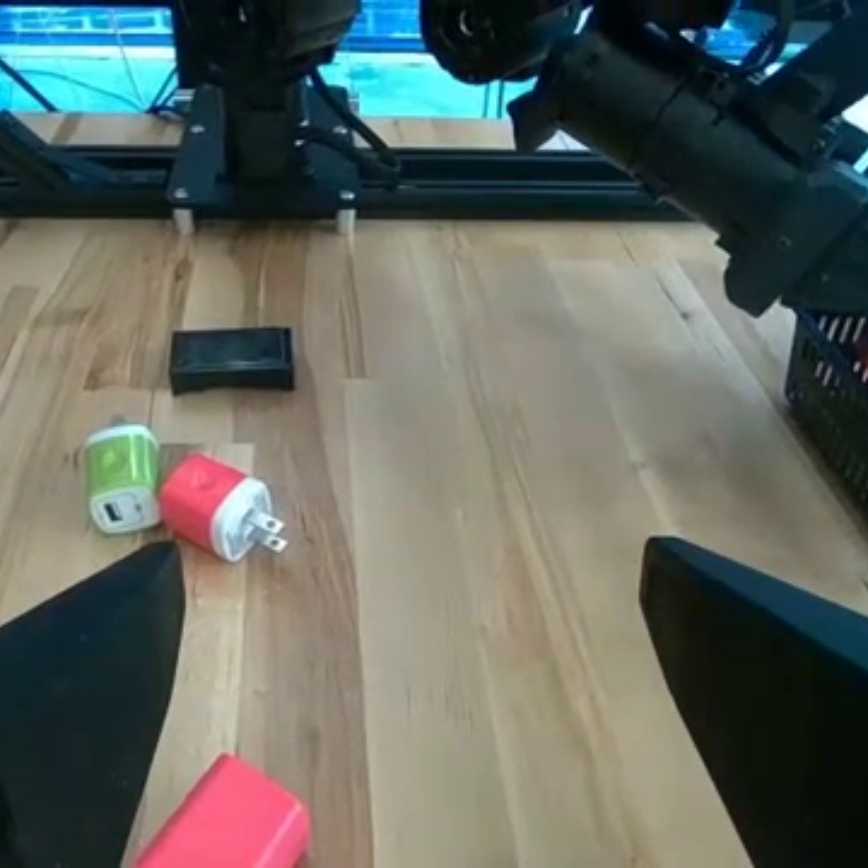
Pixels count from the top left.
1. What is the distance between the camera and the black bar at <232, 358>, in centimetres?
The black bar at <232, 358> lies at roughly 38.9 centimetres from the camera.
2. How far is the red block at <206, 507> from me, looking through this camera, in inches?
In this image, the depth of the red block at <206, 507> is roughly 11.8 inches.
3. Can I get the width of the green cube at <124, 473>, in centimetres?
A gripper closing on the green cube at <124, 473> needs an opening of about 2.9 centimetres.
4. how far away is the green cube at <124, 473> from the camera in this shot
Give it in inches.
The distance between the lens and the green cube at <124, 473> is 12.2 inches.
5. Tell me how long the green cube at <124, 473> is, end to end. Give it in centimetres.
The overall length of the green cube at <124, 473> works out to 4.5 centimetres.
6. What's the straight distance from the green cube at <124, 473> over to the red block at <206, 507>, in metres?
A straight line from the green cube at <124, 473> to the red block at <206, 507> would be 0.037 metres long.
